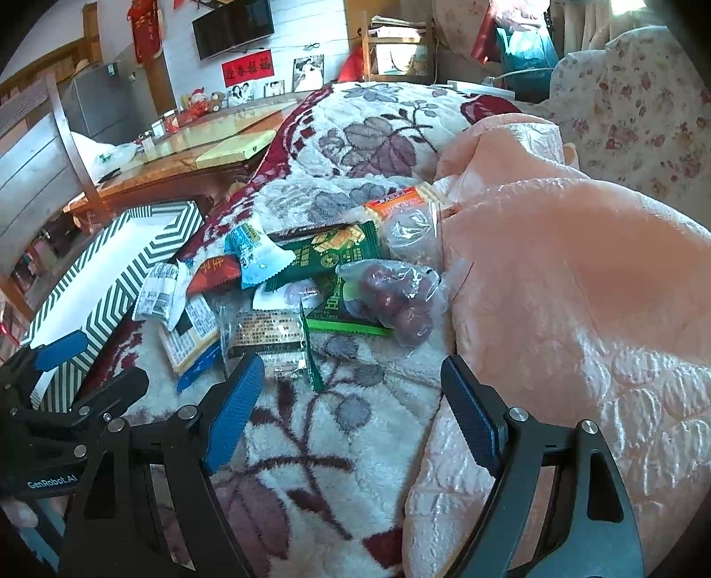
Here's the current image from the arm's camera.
Roughly how far is the peach quilt seen at (x=578, y=289) from the spot at pixel (x=158, y=138) in the actual scene? Use inches. Answer: Approximately 68.7 in
Depth of the spot at pixel (x=158, y=138) from the viewer? Use inches. Answer: Approximately 41.6 in
Could you estimate how far the spot at pixel (x=169, y=280) is from the camera? Use inches. Answer: Approximately 7.4 in
